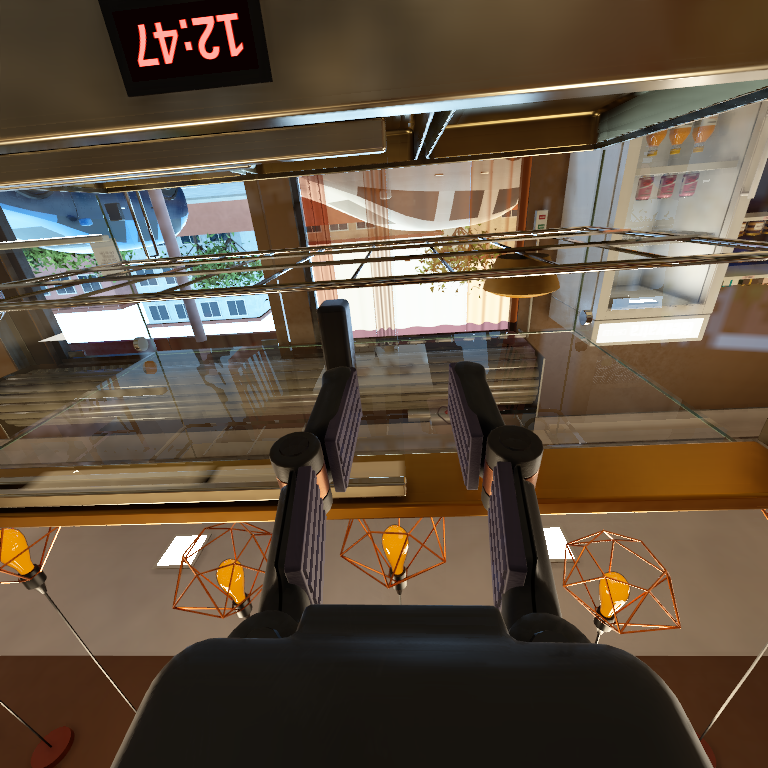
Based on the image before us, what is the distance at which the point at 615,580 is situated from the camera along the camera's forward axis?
0.767m

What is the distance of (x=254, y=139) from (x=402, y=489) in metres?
0.200

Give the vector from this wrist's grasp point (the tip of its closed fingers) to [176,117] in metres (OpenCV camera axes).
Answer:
(-0.091, -0.117, 0.007)

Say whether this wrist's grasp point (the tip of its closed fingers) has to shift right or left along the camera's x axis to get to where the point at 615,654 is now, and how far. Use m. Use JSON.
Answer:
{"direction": "right", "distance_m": 0.023}

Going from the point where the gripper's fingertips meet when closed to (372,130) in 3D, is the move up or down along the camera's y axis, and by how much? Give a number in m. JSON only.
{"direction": "up", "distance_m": 0.114}

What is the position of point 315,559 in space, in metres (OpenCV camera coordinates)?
(-0.016, 0.042, 0.085)

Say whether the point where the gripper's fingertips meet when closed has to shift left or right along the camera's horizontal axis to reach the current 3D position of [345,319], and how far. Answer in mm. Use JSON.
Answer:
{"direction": "left", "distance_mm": 26}

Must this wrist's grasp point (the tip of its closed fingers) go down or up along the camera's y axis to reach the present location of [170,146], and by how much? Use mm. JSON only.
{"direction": "up", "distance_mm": 111}

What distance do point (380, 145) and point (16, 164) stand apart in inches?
6.29

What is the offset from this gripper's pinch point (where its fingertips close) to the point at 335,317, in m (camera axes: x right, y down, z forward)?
(-0.030, -0.041, 0.028)

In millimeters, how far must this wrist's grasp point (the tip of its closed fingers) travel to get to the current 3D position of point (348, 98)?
123

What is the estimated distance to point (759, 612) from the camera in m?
1.669

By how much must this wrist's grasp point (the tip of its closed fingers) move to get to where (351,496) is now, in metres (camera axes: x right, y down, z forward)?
(-0.029, 0.064, 0.098)

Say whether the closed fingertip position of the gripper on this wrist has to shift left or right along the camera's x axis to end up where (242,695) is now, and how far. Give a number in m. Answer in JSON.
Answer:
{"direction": "left", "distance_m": 0.025}

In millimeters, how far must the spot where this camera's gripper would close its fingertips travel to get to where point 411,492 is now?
122

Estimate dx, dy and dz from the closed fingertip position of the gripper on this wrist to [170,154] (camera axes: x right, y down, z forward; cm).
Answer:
(-9.9, -10.8, 1.6)

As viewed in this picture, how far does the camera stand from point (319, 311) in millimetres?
164

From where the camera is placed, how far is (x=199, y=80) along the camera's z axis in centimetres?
13.6

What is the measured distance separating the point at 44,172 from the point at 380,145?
0.487 feet

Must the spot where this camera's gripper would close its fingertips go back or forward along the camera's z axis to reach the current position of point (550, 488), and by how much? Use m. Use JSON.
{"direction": "forward", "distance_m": 0.097}
